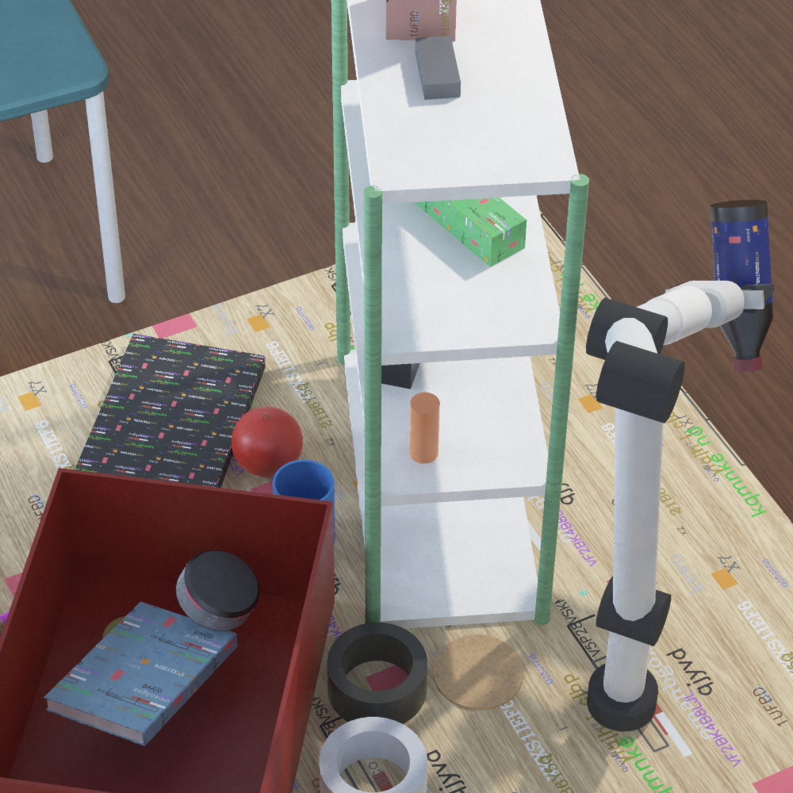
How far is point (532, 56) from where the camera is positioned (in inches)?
87.39

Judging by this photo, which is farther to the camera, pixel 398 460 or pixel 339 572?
pixel 339 572

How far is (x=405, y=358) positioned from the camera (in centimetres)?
224.4

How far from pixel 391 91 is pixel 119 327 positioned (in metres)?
1.618

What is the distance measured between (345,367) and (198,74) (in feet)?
4.905

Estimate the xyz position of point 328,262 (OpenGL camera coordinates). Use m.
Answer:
(-0.113, 0.222, -3.835)

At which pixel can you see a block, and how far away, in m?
[438, 67], 2.178 m

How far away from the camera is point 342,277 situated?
2.729 meters

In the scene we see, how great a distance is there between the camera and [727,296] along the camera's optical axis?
89.70 inches

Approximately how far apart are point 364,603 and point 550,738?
10.64 inches

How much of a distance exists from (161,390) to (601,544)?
56.2cm

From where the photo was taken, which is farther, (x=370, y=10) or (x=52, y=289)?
(x=52, y=289)

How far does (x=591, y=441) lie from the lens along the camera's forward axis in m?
2.750

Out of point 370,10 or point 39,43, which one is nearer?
point 370,10

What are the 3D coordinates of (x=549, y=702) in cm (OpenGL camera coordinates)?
(16.5, -32.9, -248.8)

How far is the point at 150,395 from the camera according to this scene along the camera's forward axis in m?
2.769

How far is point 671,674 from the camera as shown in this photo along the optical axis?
99.00 inches

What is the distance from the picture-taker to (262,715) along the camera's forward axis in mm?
2469
